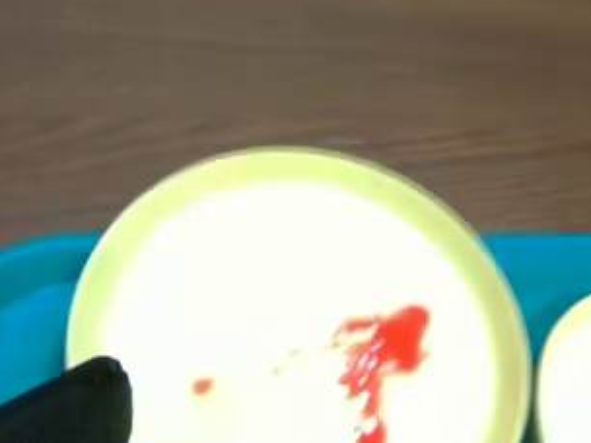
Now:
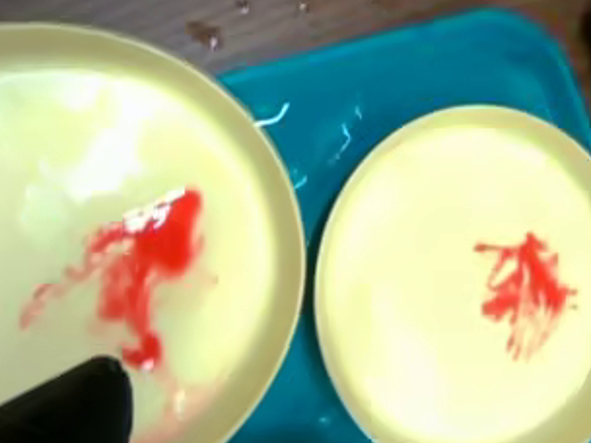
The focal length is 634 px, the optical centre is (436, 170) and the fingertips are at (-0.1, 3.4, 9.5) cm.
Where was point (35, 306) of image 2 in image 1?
[288, 363]
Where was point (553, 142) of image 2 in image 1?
out of view
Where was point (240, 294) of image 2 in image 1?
[460, 408]
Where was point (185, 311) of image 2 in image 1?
[410, 406]
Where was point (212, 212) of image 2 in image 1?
[439, 327]
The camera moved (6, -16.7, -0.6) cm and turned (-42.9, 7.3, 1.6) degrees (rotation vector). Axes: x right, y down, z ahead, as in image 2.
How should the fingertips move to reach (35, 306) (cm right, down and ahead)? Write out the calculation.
Match in image 1: (288, 363)
Lens distortion: small
With the camera's turn undone = (288, 363) rotated by (42.9, -7.3, -1.6) degrees = (182, -136)
Parallax in y = -136 - 306 = -442 px
Pixels from centre = -136 - 170 = -306 px
Depth = (focal length * move down - pixels from centre * move ahead) / parallax = (634 * (-16.7) - (-306) * (-0.6)) / (-442) = (-10587.8 - 183.6) / (-442) = -10771.4 / (-442) = 24.4 cm
Right of the camera ~ -15.6 cm
Down from the camera ~ 5.3 cm
From the fingertips = (right, down, depth) - fingertips = (-15.6, 5.3, 24.4) - (-0.1, 3.4, 9.5) = (-15.5, 1.9, 14.9) cm
Between the fingers? no
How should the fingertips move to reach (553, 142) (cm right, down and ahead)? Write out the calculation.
Match in image 1: out of view, so can't triangulate
Depth ~ 35.0 cm
Right of the camera = (x - centre x) * depth / focal length = (553 - 436) * 35.0 / 634 = 6.5 cm
Down from the camera = (y - centre y) * depth / focal length = (142 - 170) * 35.0 / 634 = -1.5 cm
From the fingertips = (right, down, depth) - fingertips = (6.5, -1.5, 35.0) - (-0.1, 3.4, 9.5) = (6.6, -4.9, 25.5) cm
Between the fingers? no
